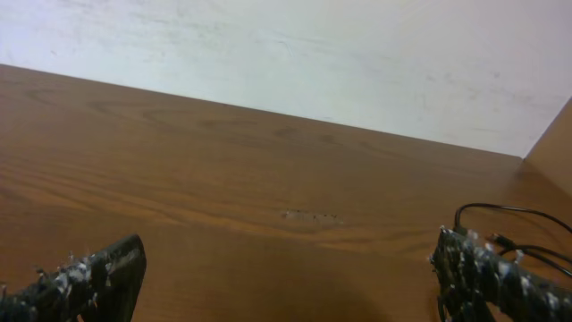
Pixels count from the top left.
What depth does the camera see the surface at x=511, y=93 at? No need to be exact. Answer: 58 cm or so.
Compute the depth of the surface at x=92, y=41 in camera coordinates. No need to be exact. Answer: Estimated at 54 cm.
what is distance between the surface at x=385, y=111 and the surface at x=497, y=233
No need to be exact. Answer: It's about 30 cm.
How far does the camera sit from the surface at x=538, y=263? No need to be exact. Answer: Looks like 37 cm.
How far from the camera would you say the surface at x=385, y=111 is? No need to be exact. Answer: About 61 cm.
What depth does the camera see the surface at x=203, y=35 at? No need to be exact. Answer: Maybe 53 cm.
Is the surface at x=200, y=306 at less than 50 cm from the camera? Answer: yes
